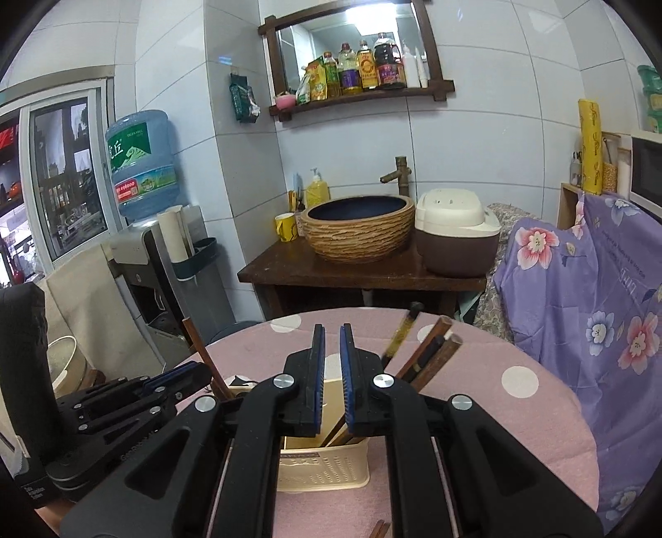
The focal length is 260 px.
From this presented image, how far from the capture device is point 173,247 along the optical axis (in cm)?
67.4

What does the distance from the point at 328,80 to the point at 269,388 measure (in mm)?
1033

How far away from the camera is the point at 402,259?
2.419 ft

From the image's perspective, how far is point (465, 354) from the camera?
378 millimetres

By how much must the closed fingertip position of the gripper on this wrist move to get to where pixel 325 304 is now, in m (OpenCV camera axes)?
(-0.028, 0.113, 0.869)

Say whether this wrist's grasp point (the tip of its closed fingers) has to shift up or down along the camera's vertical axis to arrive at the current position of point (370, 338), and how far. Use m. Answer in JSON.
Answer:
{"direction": "down", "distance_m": 0.098}

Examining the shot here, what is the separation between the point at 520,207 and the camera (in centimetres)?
83.2

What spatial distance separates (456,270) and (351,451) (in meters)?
0.535

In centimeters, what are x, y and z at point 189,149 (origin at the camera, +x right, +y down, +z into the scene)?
(-51.6, -42.4, 74.4)

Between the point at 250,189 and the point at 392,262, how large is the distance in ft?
1.915

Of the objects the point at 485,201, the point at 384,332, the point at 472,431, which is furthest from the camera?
the point at 485,201

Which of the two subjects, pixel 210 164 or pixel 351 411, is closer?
pixel 351 411

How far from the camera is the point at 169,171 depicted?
722mm

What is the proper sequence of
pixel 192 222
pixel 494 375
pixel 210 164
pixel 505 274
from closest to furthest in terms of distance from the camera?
1. pixel 494 375
2. pixel 505 274
3. pixel 210 164
4. pixel 192 222

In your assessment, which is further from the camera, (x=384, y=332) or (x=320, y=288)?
(x=320, y=288)

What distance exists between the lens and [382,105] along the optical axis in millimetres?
844

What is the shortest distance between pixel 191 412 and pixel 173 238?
2.489ft

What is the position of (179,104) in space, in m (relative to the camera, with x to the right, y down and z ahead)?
(-0.558, -0.595, 0.665)

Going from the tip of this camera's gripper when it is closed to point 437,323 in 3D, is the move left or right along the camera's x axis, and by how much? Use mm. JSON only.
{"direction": "right", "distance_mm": 54}

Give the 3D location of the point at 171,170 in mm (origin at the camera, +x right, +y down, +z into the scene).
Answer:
(-572, -342, 726)

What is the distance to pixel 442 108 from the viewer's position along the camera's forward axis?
2.537 feet

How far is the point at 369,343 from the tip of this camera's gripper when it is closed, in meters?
0.345

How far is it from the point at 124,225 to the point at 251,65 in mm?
871

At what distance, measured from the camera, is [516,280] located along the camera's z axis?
1.718ft

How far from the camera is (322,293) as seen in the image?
39.91 inches

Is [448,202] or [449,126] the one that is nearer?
[448,202]

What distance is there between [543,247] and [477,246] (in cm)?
19.7
